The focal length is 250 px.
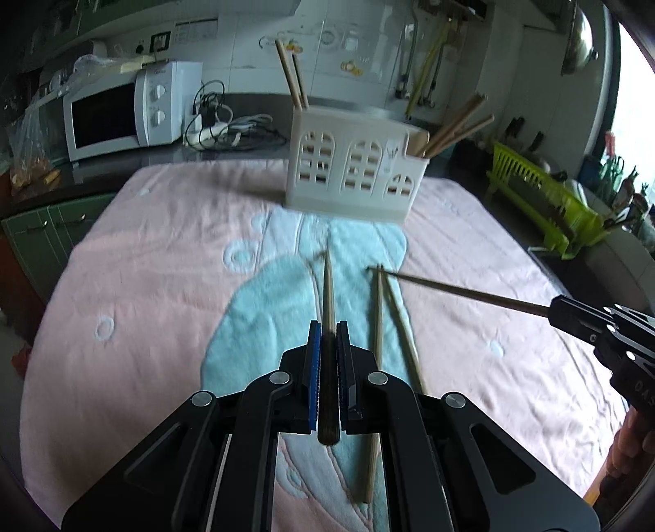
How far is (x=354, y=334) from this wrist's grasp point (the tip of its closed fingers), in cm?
9.4

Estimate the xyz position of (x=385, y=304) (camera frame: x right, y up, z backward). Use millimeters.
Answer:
(56, -41, -250)

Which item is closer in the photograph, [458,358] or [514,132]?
[458,358]

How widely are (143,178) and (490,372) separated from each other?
61.1 centimetres

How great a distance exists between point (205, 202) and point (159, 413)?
0.29 m

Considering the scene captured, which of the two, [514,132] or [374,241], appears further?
[514,132]

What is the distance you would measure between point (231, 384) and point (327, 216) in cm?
25.7

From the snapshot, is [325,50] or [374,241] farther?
[325,50]

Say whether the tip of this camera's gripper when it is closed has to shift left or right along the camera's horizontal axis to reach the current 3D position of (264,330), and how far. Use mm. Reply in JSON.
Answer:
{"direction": "left", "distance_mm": 55}

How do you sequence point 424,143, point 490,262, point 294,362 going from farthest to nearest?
point 490,262
point 424,143
point 294,362

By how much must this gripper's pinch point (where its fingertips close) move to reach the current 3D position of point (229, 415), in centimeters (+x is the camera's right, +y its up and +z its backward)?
(-3.2, -1.4, 6.5)

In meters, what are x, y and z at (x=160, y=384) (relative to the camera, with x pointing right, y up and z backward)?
(-0.129, -0.092, -0.144)

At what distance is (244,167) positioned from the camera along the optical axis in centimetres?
44.0

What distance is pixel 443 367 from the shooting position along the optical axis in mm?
204

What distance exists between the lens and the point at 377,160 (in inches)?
12.04

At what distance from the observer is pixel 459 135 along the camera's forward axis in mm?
277

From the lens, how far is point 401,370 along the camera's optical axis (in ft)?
0.65

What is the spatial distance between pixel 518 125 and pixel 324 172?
1.11m

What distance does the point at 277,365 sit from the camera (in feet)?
0.60

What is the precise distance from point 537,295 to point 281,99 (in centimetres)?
101.4

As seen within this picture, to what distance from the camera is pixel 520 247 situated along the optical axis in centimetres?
43.2

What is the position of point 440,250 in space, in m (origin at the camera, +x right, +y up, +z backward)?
(0.161, 0.020, -0.344)

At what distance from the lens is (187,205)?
0.32m

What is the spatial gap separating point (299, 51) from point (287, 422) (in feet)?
3.55

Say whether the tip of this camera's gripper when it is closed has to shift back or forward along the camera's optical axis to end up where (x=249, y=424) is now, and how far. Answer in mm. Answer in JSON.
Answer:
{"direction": "back", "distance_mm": 73}

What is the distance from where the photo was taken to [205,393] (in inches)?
2.64

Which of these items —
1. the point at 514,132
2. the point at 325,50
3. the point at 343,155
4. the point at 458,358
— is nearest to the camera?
the point at 458,358
